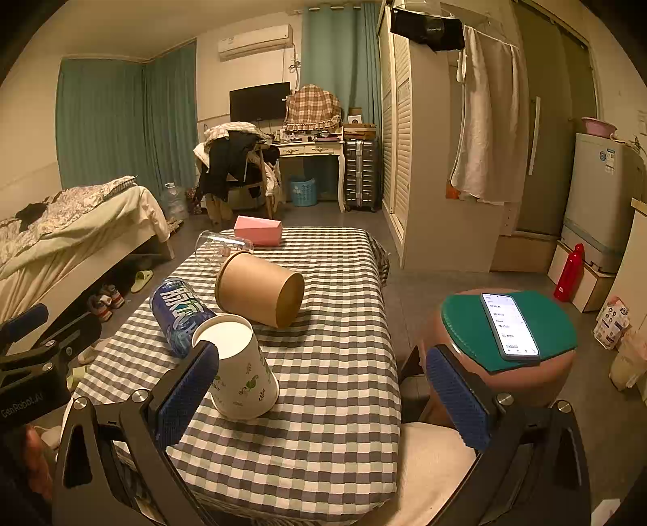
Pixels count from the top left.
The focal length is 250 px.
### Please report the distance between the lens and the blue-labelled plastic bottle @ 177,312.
9.2 inches

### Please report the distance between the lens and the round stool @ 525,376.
9.8 inches

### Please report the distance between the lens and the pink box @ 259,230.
19.9 inches

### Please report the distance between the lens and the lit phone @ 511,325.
12.6 inches

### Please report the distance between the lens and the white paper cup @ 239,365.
6.7 inches

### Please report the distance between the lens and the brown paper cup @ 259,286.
10.8 inches

